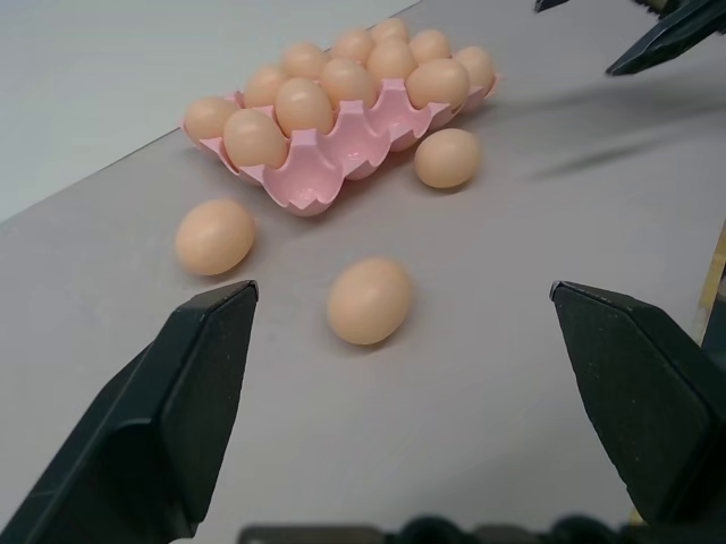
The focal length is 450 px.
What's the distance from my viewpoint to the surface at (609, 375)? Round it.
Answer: 8cm
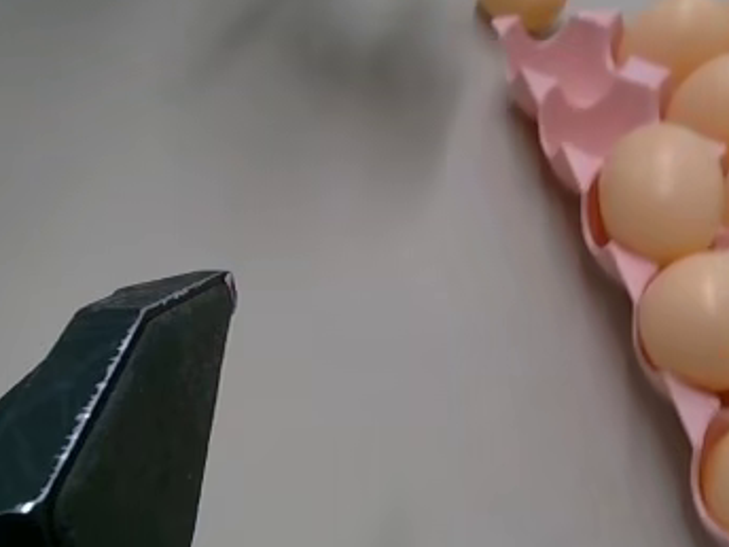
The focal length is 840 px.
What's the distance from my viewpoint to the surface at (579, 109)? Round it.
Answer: 31cm
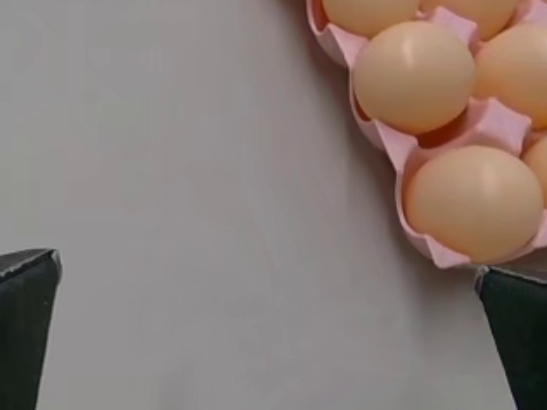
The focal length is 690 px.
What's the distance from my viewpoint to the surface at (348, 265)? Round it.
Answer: 24cm
